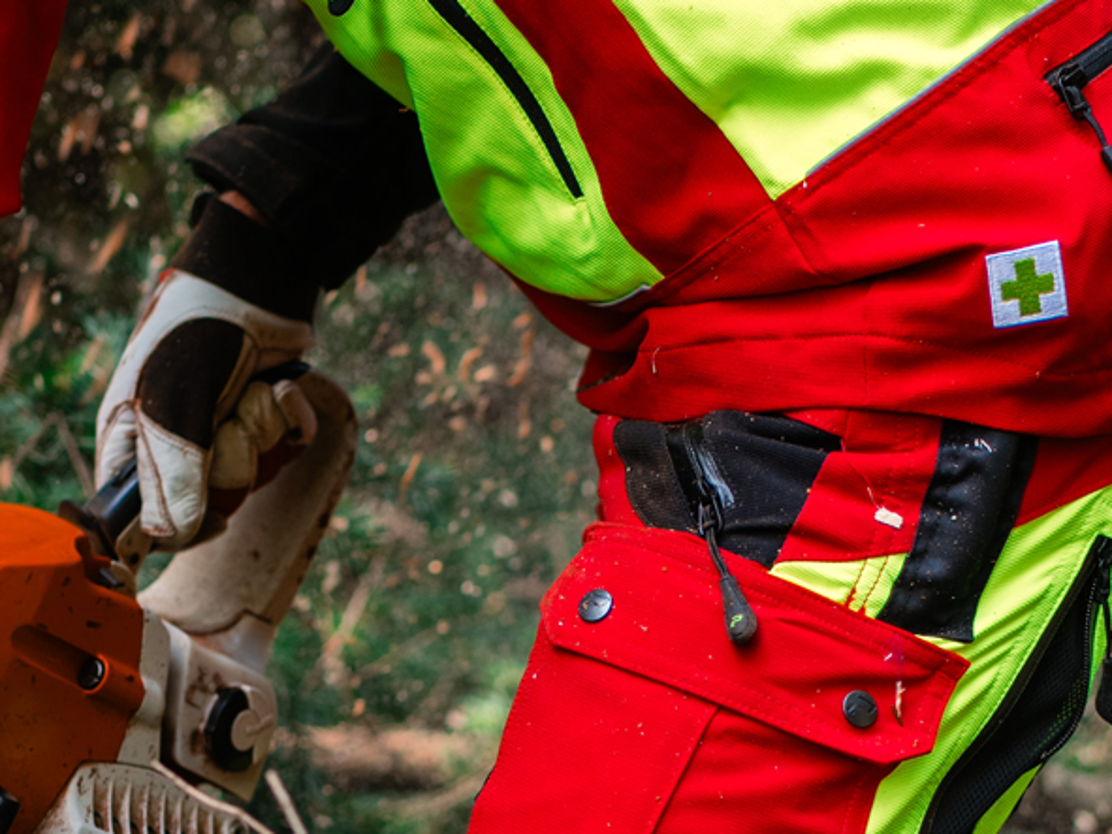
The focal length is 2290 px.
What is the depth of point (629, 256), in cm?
93.6
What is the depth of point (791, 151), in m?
0.881
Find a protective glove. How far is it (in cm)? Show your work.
Position in the image: (204, 386)
Endpoints: (168, 548), (236, 217)
Apparent size = √((236 - 168)² + (548 - 217)²) = 338 px
True size ≈ 17.0 cm
Depth = focal length × true size / apparent size = 2290 × 17.0 / 338 = 115.2 cm
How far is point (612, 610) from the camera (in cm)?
90.7
